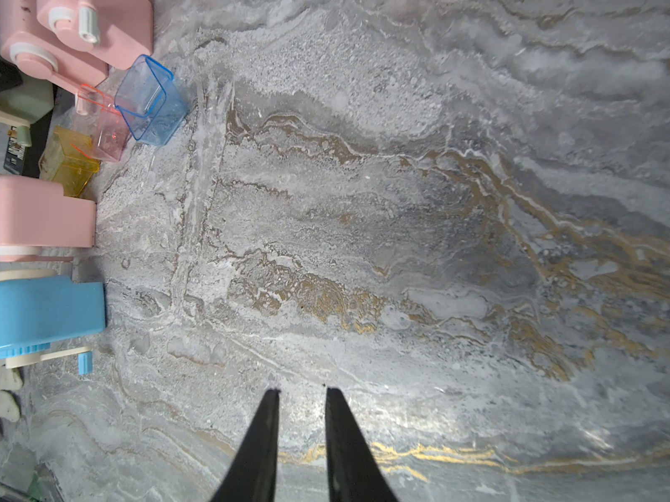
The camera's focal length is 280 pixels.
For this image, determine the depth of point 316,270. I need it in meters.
0.193 meters.
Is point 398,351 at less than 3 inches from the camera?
No.
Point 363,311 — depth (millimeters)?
181 millimeters.
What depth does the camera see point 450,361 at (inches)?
6.4 inches.
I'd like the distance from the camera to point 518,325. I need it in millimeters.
153 millimeters.
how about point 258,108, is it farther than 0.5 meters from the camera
No.
